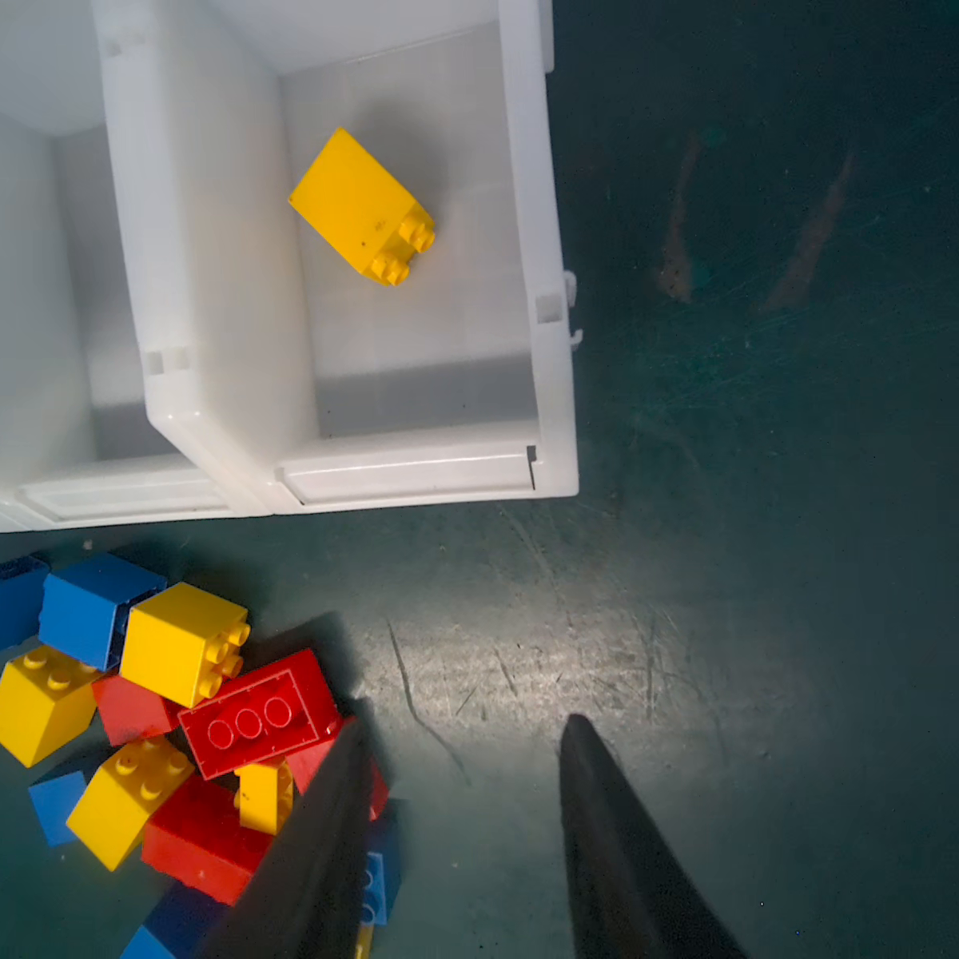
The off-center distance of the chunky blue plastic brick near (0, 590) from the gripper centerline is 22.0cm left.
Measured at the fingertips, my distance to the yellow lego near (352, 201) is 17.3cm.
To center on the yellow brick near (139, 777), the arm must translate left.
Moving straight along its axis, the tool tip reaches the level of the yellow brick near (139, 777) after 10.4cm.
The gripper's remaining advance to be level with the chunky blue plastic brick near (0, 590) is 14.8cm.
